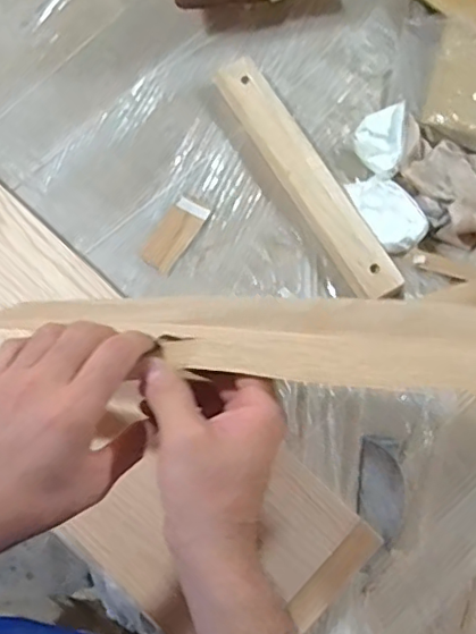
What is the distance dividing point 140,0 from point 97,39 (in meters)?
0.067

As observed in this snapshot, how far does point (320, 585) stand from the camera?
51.2 cm

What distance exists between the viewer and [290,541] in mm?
521

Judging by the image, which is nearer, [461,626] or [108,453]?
[108,453]

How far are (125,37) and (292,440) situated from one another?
47.9cm

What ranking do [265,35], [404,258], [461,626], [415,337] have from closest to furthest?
[415,337]
[461,626]
[404,258]
[265,35]

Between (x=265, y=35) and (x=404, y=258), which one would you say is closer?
(x=404, y=258)

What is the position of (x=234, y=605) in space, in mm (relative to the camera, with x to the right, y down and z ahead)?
(-2, 155, 332)

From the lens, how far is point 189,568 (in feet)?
1.128

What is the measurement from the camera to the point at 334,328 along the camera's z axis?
1.293 feet

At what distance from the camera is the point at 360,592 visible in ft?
1.758

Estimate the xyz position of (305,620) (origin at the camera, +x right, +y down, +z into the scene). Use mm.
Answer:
(55, 248, 502)

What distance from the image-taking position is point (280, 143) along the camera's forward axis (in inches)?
26.08

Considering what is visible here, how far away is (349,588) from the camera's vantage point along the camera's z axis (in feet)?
1.763

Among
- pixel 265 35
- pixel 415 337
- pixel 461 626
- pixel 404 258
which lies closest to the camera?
pixel 415 337

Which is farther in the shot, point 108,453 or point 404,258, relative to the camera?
point 404,258

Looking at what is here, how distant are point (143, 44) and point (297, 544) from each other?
1.809ft

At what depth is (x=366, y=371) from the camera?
0.359 m

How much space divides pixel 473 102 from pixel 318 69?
0.564ft

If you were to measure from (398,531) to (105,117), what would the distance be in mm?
512

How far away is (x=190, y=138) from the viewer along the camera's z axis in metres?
0.688

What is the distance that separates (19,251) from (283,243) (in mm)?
257

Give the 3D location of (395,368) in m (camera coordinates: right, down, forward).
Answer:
(0.088, 0.029, 0.356)
